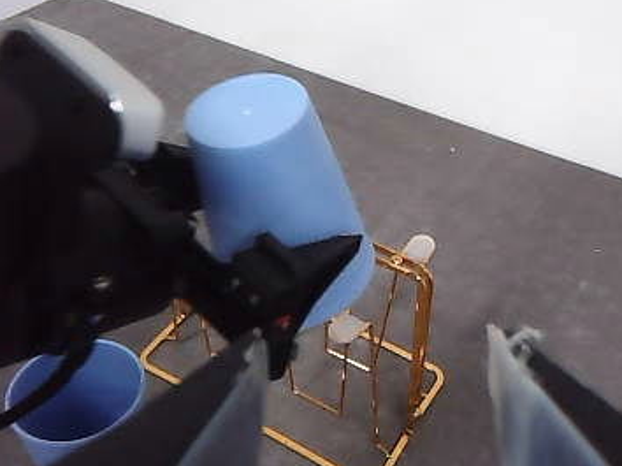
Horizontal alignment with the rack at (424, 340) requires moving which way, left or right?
It's right for the rack at (424, 340).
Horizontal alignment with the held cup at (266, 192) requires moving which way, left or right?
It's left for the held cup at (266, 192).
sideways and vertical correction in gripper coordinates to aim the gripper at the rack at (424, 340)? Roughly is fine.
Move the gripper 0.02 m right and 0.22 m down.
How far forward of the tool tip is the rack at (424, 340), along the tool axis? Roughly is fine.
Roughly 0.37 m ahead of the tips.
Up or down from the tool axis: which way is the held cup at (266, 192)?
It's down.
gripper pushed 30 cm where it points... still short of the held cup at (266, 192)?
no
